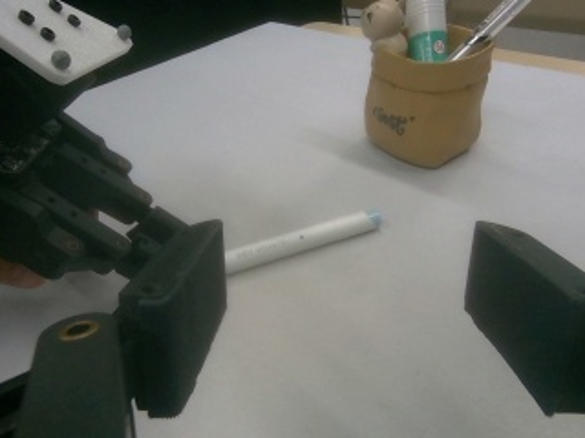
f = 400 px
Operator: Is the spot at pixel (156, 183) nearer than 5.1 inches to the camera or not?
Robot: No
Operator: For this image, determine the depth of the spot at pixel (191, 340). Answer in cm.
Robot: 7.8 centimetres
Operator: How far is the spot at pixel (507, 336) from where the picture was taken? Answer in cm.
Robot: 8.3 centimetres
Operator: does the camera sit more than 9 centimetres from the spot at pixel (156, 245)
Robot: Yes
